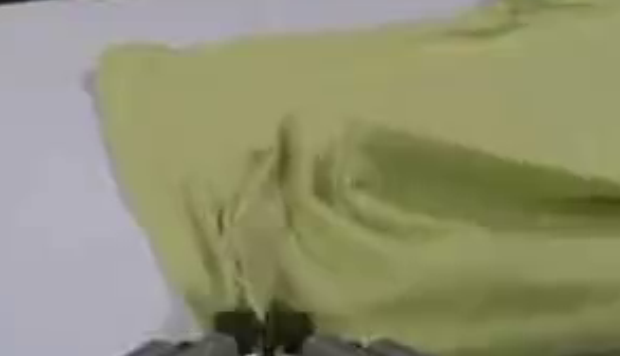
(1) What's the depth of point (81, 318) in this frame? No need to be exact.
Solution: The depth is 23 centimetres.
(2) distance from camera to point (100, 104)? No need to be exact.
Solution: About 36 centimetres.
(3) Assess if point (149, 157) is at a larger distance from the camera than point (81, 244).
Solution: Yes.
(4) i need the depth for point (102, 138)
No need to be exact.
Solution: Roughly 33 centimetres.
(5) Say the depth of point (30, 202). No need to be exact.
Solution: Estimated at 28 centimetres.
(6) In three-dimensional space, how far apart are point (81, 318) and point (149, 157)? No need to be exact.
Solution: roughly 10 centimetres
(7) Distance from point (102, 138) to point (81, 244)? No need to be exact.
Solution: About 8 centimetres.
